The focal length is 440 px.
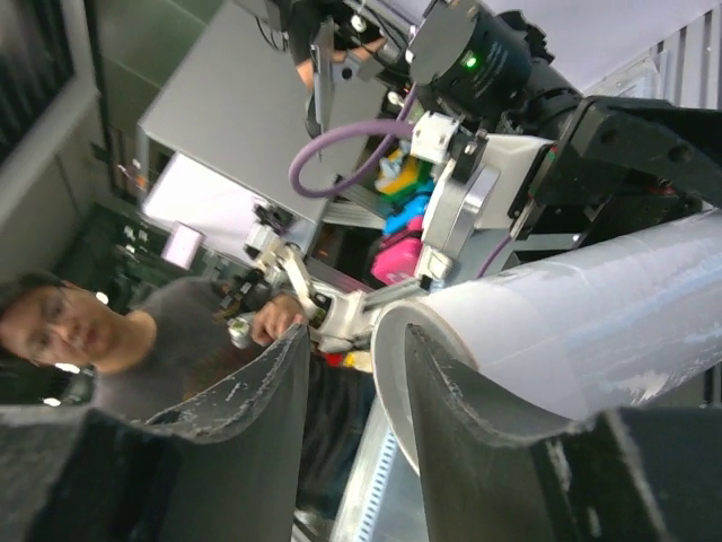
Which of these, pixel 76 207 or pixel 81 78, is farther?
pixel 76 207

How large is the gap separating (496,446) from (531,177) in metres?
0.219

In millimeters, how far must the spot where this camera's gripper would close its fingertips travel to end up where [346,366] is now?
978

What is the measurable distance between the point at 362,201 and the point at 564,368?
247.3cm

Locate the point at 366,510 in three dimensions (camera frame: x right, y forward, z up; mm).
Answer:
(1, 740, -396)

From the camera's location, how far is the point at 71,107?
154.04 inches

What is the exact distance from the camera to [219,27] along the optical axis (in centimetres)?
231.5

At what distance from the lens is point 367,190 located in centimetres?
256.4

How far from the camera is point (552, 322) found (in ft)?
0.389

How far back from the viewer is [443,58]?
0.829 feet

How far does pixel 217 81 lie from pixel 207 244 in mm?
1391

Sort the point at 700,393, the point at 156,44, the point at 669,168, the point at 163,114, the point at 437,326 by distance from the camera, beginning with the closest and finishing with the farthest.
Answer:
1. the point at 437,326
2. the point at 669,168
3. the point at 700,393
4. the point at 163,114
5. the point at 156,44

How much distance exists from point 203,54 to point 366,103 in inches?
34.77

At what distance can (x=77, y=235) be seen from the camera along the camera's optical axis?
4.792 m

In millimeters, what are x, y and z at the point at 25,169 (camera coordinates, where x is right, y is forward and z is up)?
(-2923, 3753, 909)

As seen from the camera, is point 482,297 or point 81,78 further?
point 81,78

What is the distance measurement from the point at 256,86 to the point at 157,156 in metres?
0.723

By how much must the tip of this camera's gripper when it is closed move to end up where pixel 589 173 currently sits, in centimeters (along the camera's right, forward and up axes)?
(11.9, 8.0, 7.3)

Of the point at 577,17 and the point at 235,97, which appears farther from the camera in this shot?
the point at 235,97

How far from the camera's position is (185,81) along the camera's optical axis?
224.6 centimetres

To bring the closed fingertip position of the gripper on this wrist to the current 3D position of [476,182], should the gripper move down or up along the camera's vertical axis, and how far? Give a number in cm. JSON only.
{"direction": "up", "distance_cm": 6.6}

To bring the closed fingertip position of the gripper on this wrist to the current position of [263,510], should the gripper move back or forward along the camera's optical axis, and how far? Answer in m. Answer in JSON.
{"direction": "back", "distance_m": 0.073}

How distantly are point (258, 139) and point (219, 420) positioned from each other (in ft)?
8.112

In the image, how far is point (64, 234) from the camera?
483.5cm

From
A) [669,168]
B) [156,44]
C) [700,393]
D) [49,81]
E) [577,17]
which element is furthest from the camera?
[49,81]

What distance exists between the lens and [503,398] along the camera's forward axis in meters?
0.084

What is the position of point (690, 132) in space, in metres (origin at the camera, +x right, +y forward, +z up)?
(0.151, 0.203, 0.066)
